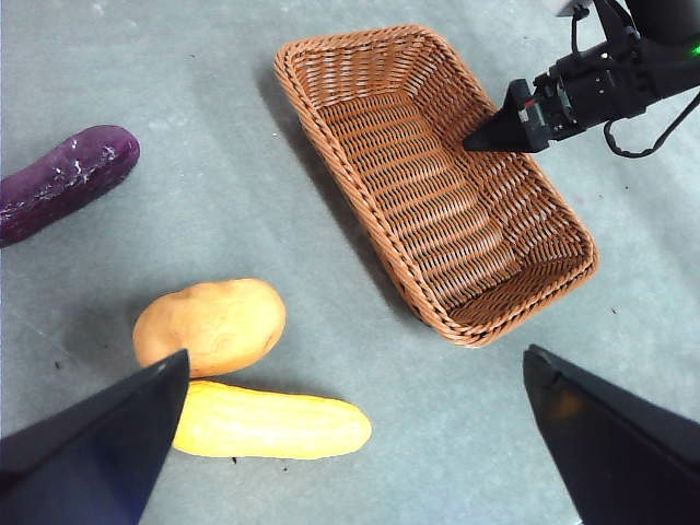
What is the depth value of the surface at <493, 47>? 0.640 m
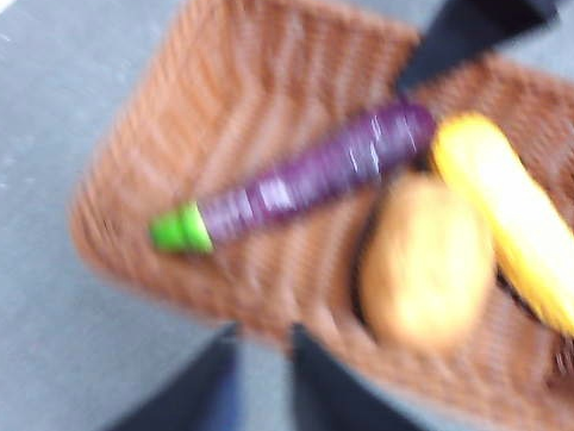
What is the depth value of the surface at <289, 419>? 0.429 m
